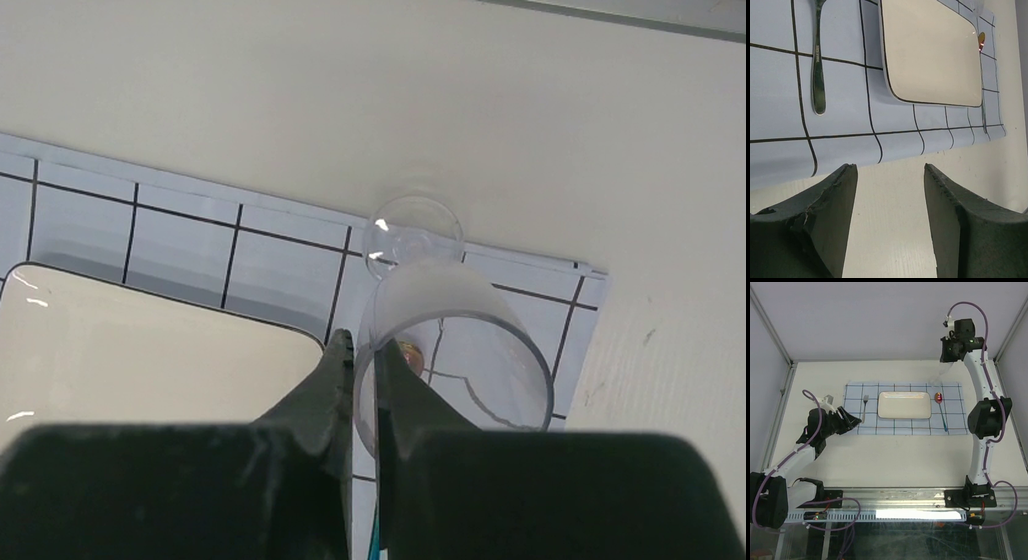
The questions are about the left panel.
How far off is point (x=551, y=212) from the plate at (x=135, y=343)?
=> 320 millimetres
Say the depth of the plate at (x=135, y=343).
=> 358 millimetres
How long would a straight line from point (x=140, y=145) to point (x=546, y=150) be?
=> 298 millimetres
Let me know the depth of point (x=709, y=296).
=> 329 millimetres
depth of point (x=546, y=150)
=> 331 millimetres
Q: distance between point (x=188, y=377) and point (x=709, y=296)?
=> 379 millimetres
